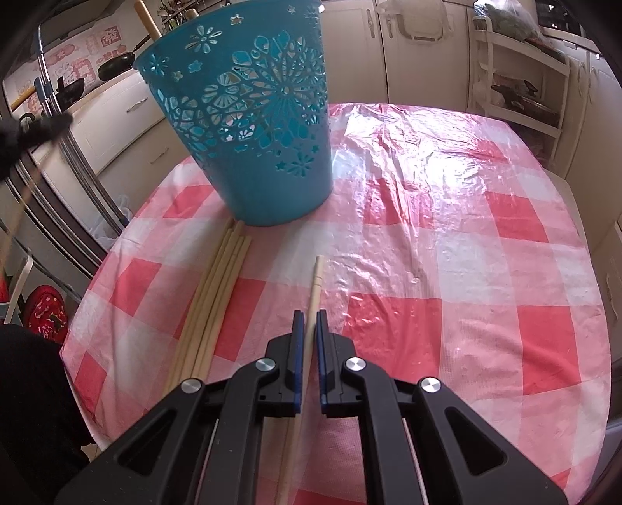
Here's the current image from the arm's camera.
Locate the teal cut-out plastic basket with one point. (253, 116)
What's the distance between the single chopstick @ (317, 276) and the surface at (313, 257), in millimetres? A rough figure will do. Write numbers in words. Fifteen millimetres
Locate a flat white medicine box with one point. No flat white medicine box in view
Find the red-and-white checked tablecloth and give the pixel. (446, 272)
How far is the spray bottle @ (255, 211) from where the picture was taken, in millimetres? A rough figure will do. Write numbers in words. No spray bottle in this image
How far does the surface at (482, 351) lie from the point of view of this shot, in millimetres? A rough figure will do. Write numbers in words. Ninety-eight millimetres
